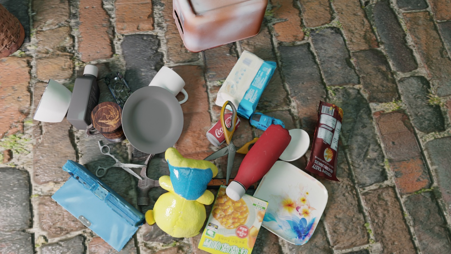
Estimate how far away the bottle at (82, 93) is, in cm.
87.8
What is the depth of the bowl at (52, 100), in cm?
85.2
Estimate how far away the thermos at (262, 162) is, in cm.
84.2
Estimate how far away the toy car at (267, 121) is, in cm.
93.6
